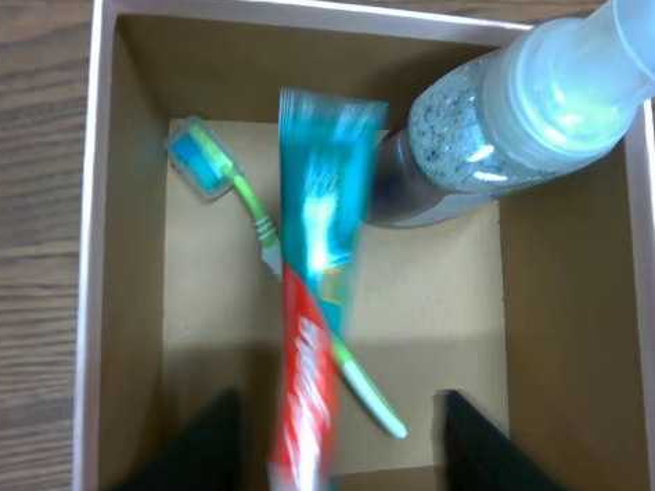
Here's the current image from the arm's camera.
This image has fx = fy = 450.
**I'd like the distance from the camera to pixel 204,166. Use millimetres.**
221 millimetres.

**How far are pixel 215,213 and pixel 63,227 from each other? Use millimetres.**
71 millimetres.

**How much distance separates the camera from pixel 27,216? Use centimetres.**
21.7 centimetres.

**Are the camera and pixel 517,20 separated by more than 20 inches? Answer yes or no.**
No.

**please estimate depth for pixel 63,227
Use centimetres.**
21.9 centimetres.

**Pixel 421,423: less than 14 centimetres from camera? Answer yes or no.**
No.

